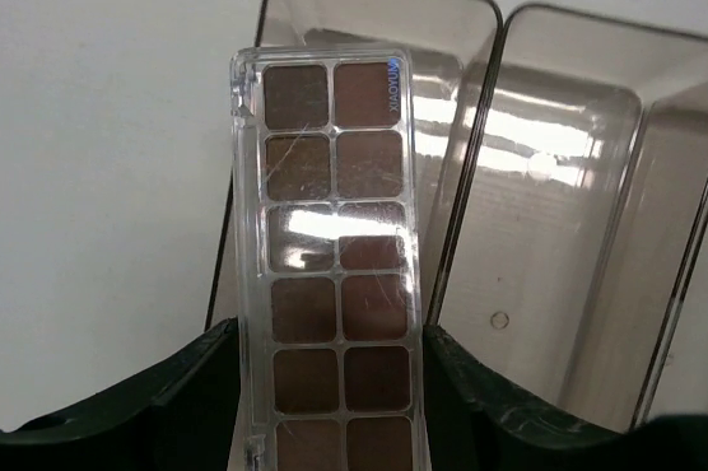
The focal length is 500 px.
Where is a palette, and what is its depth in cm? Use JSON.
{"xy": [330, 317], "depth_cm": 14.8}
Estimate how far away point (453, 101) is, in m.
0.222
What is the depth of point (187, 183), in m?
0.235
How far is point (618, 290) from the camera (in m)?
0.230
